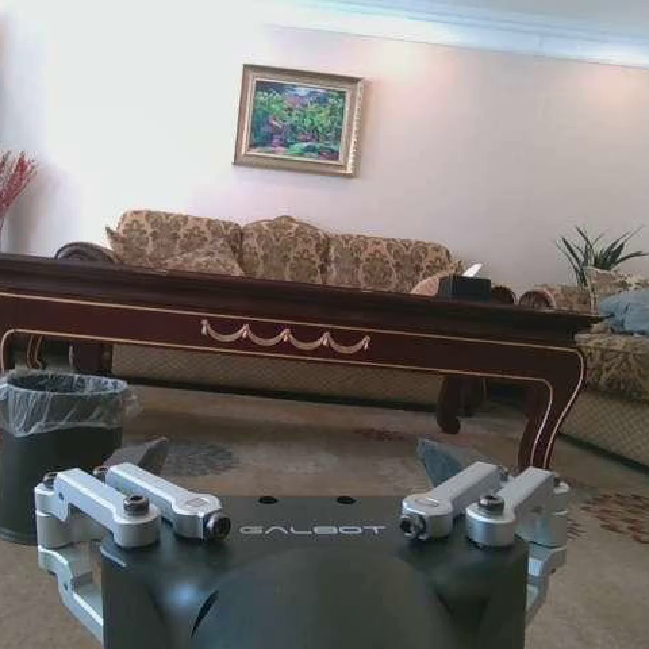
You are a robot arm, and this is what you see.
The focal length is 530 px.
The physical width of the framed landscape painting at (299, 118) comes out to 77.3 cm.
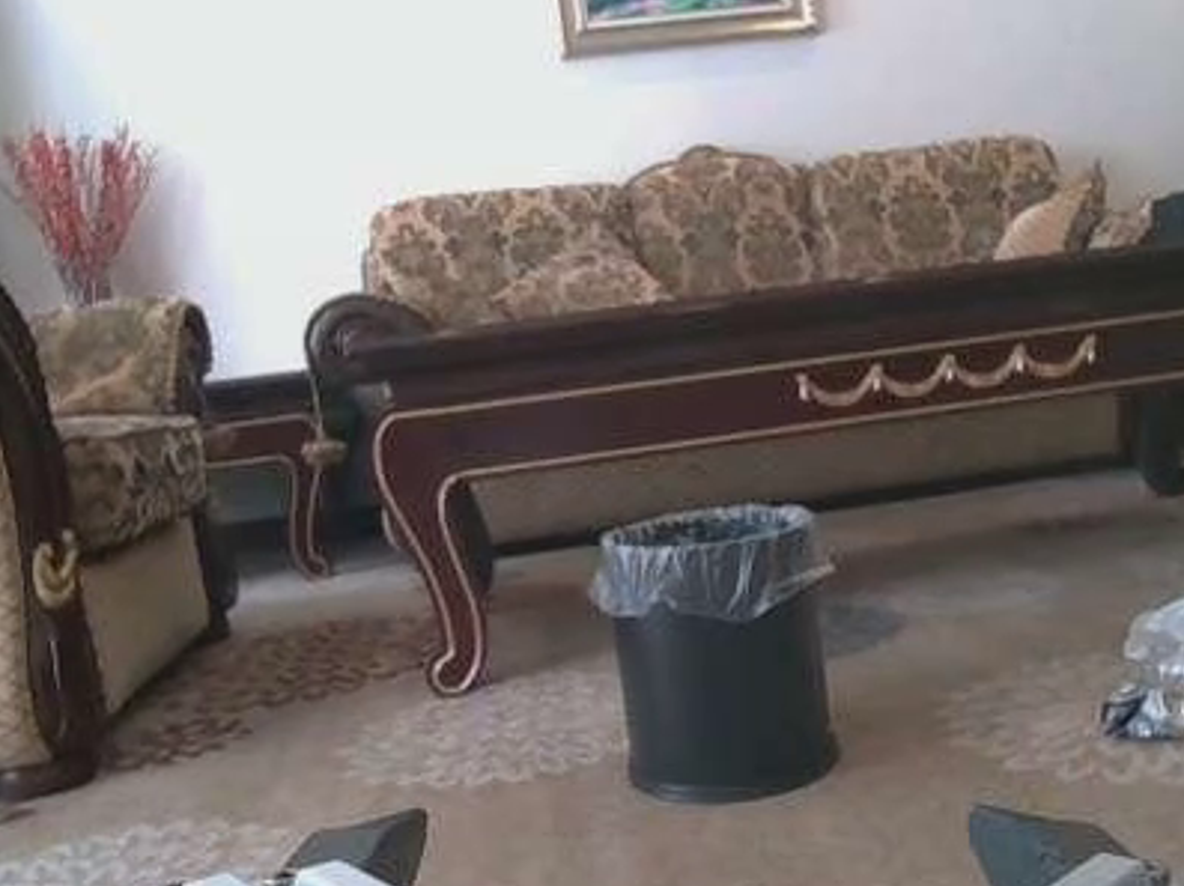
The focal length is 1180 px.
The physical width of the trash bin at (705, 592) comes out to 19.9 cm.
